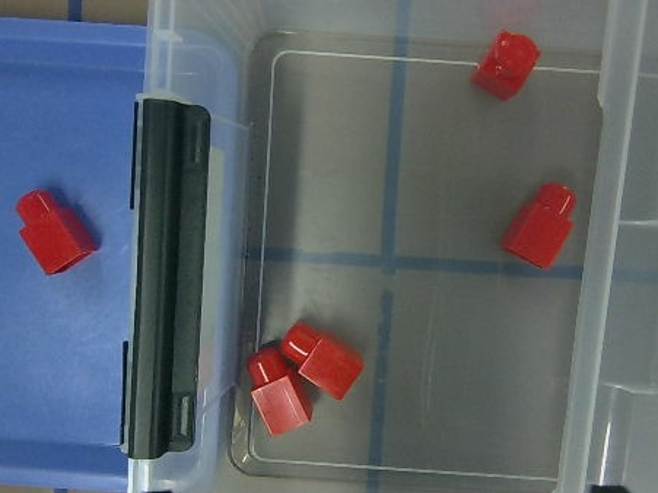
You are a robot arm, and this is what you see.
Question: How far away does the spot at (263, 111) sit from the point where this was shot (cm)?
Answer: Approximately 48.1 cm.

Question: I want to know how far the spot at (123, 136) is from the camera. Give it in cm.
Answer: Approximately 48.2 cm.

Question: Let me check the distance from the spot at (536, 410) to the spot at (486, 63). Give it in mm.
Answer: Approximately 250 mm.

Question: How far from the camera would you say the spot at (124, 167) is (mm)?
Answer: Approximately 483 mm.

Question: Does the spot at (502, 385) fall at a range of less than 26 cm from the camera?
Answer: No.

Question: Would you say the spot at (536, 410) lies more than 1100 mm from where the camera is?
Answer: No.

